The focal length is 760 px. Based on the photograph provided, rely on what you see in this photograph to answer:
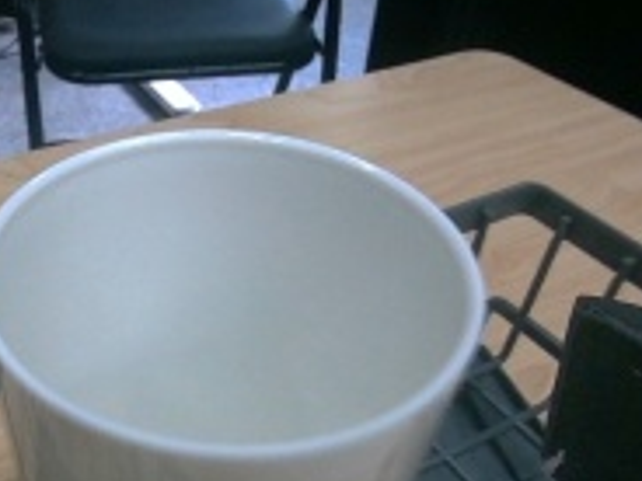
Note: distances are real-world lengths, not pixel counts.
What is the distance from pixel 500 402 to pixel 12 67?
179.1 centimetres

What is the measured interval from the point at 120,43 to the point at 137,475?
93.2 cm

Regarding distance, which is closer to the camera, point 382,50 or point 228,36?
point 228,36

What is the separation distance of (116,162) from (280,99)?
0.36 metres

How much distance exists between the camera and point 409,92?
51.4 cm

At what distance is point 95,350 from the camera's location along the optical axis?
0.469 feet

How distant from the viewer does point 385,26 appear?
144.3cm

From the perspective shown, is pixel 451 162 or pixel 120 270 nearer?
pixel 120 270

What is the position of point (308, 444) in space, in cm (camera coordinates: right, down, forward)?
(-0.1, 2.3, 8.5)

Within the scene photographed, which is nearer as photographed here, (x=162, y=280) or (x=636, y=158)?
(x=162, y=280)

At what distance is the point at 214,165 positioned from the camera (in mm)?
138

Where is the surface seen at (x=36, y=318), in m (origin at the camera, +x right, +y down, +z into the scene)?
(-0.049, 0.013, 0.125)

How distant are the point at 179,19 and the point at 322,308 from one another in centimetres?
93.4

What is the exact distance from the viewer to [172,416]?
0.525 feet

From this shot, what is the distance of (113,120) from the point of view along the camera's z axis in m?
1.57

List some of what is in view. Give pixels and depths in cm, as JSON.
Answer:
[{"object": "white cup", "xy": [228, 413], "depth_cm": 16.2}]

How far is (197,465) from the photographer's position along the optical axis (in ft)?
0.27

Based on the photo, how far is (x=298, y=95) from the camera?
49.0cm
